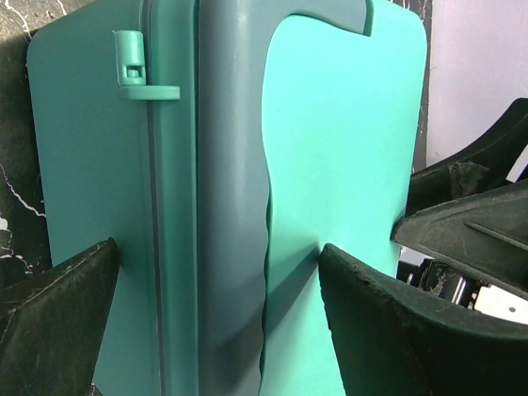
[request] Are my finger tips less than 10 cm off from the kit at (302,163)? Yes or no?
[reply] yes
[request] The small latch at (135,69) sideways from the fingers: how far in centimeters?
[reply] left 2.4 cm
[request] Along the approach vector, what's the offset from the TCP to the small latch at (135,69) in centimeters?
[reply] about 1.9 cm
